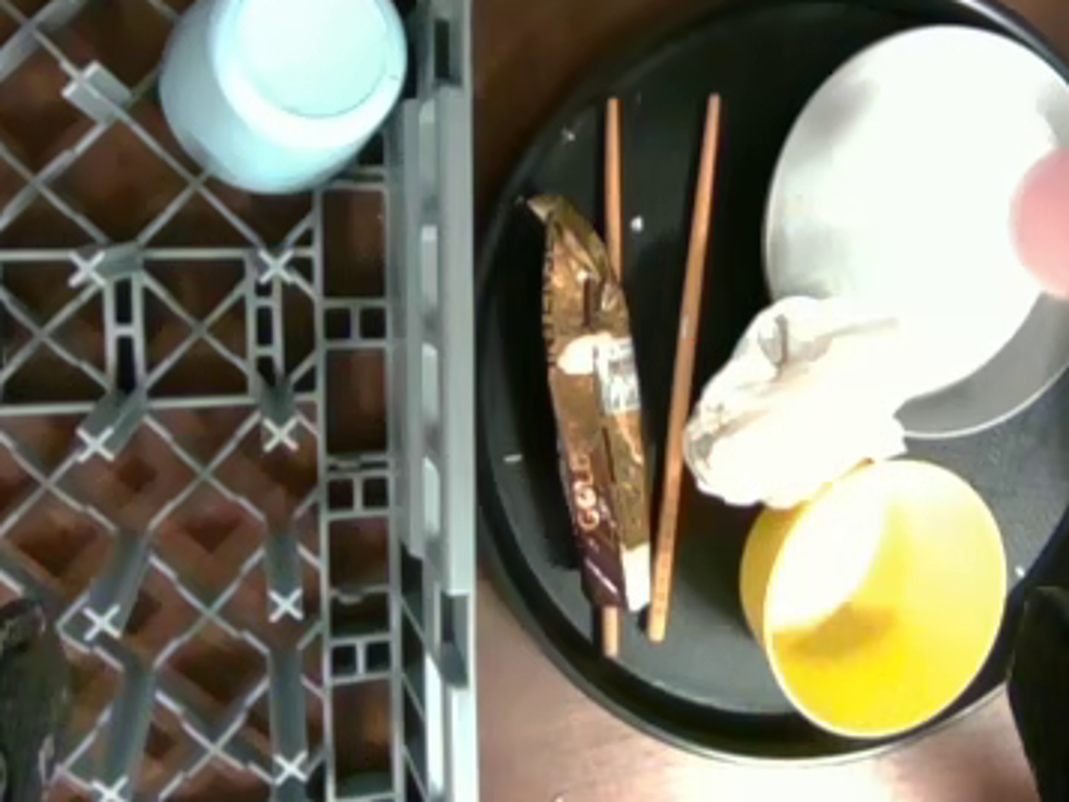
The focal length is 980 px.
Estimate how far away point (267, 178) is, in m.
0.327
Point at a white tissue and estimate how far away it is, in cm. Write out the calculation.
Location: (795, 417)
Edge pixels: (778, 503), (830, 303)
Apparent size = √((830 − 778)² + (503 − 303)²) = 207 px
Physical size ≈ 8.5 cm
Distance from the camera = focal length × physical size ÷ apparent size = 980 × 8.5 ÷ 207 = 40.2 cm
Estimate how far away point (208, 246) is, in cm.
36.3
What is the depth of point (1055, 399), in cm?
48.8
